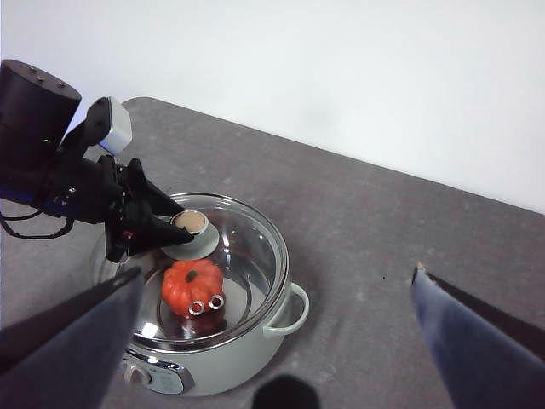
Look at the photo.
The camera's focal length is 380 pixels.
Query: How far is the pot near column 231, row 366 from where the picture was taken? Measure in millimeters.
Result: 443 mm
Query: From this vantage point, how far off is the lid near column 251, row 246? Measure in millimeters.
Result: 574 mm
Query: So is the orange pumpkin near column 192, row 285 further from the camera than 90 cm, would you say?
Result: No
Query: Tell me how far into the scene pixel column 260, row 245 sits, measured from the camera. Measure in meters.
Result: 0.559 m
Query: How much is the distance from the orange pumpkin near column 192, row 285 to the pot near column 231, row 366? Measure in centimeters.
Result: 11.3 cm
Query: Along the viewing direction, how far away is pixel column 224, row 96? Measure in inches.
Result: 37.0 in
